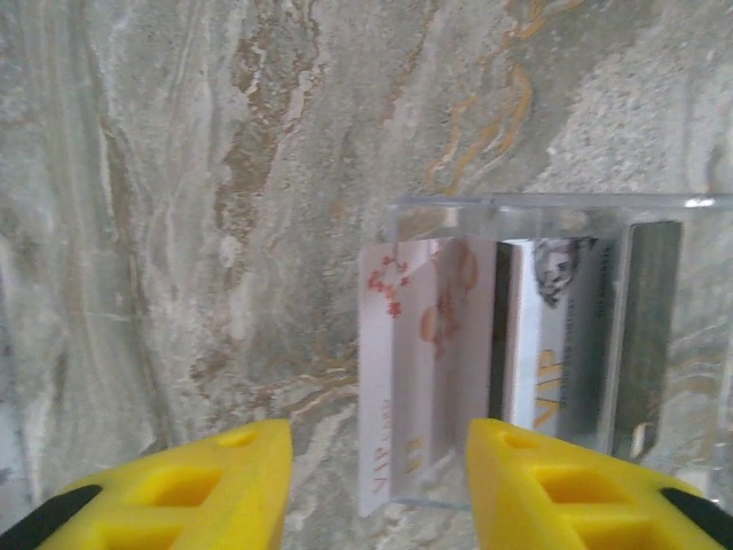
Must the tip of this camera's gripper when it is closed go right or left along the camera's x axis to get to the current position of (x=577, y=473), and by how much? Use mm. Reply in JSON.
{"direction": "right", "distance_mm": 31}

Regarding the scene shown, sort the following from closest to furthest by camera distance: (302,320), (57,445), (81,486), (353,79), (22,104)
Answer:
(81,486) → (353,79) → (302,320) → (22,104) → (57,445)

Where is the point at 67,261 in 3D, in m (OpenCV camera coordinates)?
(-0.191, -0.009, 0.279)

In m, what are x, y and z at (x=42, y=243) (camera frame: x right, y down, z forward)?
(-0.210, -0.021, 0.284)

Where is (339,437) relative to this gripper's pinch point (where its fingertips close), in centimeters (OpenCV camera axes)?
(-1.8, 4.8, 13.7)

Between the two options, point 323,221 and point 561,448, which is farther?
point 323,221

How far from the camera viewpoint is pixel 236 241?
233 millimetres

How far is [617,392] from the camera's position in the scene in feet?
0.436

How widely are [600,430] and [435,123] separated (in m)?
0.131

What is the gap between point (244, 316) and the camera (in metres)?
0.239

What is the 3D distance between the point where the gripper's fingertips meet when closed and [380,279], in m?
0.052

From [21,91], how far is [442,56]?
258 millimetres

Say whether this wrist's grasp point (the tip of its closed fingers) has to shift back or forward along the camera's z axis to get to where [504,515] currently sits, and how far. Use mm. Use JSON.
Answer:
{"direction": "back", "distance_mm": 25}

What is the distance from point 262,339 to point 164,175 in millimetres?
104

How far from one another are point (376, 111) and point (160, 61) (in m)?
0.124

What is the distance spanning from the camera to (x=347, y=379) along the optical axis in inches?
8.80

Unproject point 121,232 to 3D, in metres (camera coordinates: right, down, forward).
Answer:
(-0.146, -0.025, 0.260)

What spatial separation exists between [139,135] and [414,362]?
0.658 feet

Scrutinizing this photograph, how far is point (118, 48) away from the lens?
241 mm

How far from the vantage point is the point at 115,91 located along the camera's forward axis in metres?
0.246

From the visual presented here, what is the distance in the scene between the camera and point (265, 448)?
0.076 meters

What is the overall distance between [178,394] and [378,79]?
0.207 meters

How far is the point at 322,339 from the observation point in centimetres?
22.5

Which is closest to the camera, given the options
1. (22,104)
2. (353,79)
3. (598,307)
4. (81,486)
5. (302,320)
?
(81,486)

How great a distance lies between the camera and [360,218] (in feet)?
0.683

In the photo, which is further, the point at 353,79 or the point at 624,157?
the point at 353,79

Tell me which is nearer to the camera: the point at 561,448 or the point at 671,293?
the point at 561,448
